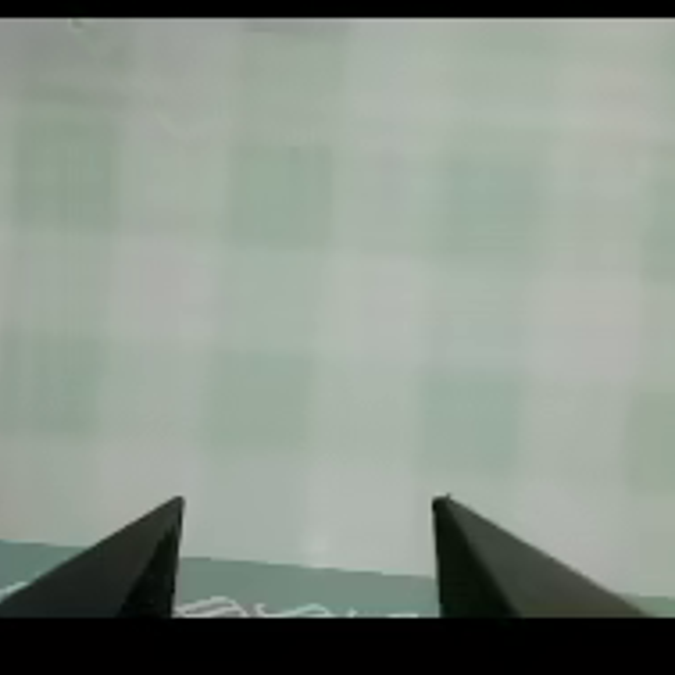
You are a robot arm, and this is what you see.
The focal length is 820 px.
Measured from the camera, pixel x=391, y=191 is 0.315 metres away.
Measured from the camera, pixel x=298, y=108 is 0.315 metres away.
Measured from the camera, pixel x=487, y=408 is 0.312 metres away.
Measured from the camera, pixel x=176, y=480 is 0.304 metres away.
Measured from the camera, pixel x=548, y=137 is 0.320 metres away.
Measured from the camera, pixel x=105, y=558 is 0.151 metres away.
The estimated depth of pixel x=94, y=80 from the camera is 0.310 metres.
